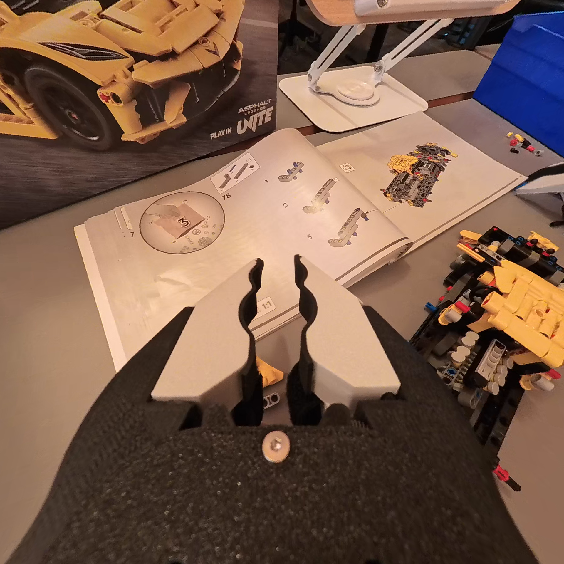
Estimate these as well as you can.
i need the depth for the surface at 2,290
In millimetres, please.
199 mm

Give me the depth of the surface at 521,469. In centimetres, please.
16.8 cm

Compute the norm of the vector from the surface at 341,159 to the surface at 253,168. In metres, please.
0.128 m

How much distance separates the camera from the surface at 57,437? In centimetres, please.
15.6 cm

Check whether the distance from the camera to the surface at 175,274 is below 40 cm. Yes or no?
Yes

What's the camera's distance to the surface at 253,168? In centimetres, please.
26.3 cm

